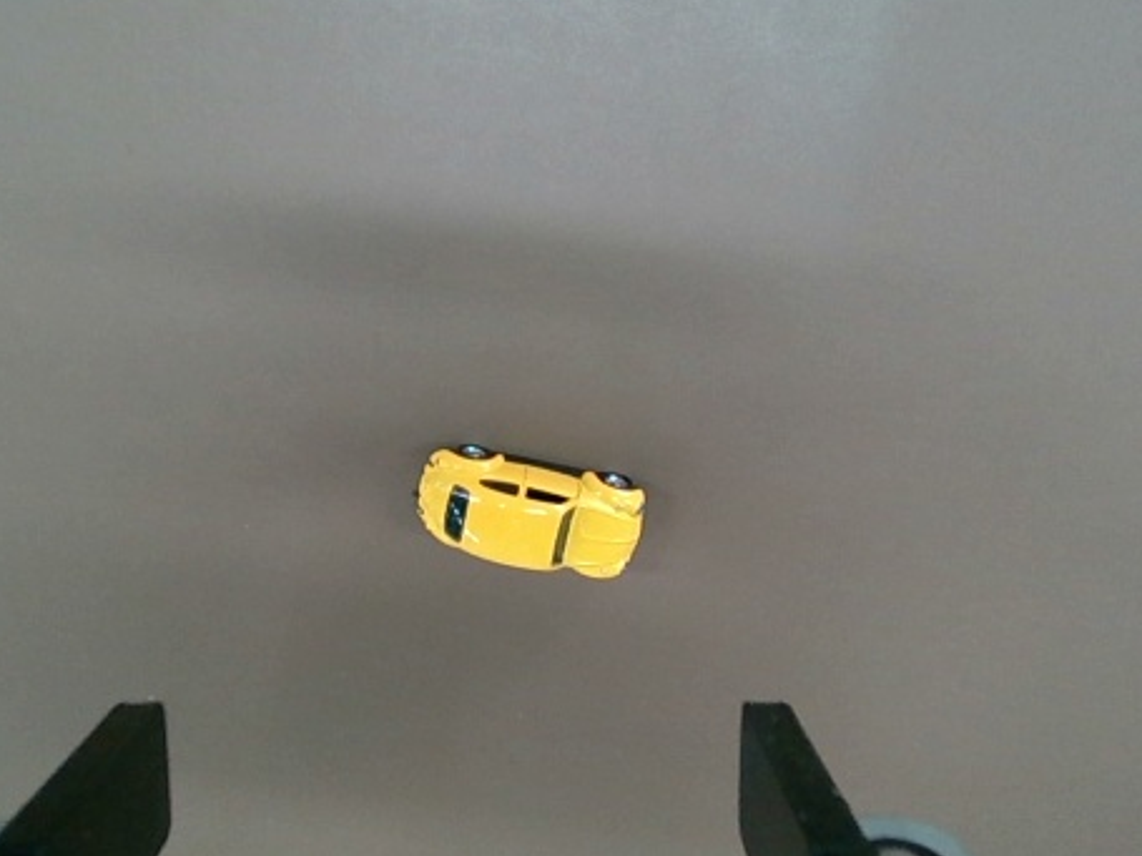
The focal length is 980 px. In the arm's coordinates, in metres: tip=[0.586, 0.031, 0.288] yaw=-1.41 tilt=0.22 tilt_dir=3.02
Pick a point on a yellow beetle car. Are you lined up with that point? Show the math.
Yellow beetle car: pixel (523, 513)
Going straight down, the gripper lands at: (531, 304)
Offset right in the picture ~ -0.004 m
Offset up in the picture ~ -0.086 m
Picture right, in the arm's axes = (cos(yaw), sin(yaw)) = (cos(-1.41), sin(-1.41)) = (0.160, -0.987)
Picture up, in the arm's axes = (-sin(yaw), cos(yaw)) = (0.987, 0.160)
Move = offset right * picture right + offset up * picture up = -0.004 * (0.160, -0.987) + (-0.086) * (0.987, 0.160) = (-0.086, -0.010) m
Goal = tip + move = (0.586, 0.031) + (-0.086, -0.010) = (0.500, 0.021) m
Distance to move = sqrt((-0.086)**2 + (-0.010)**2) = 0.087 m
Lined up (within 0.02 m)? 0.087 >= 0.02, so no
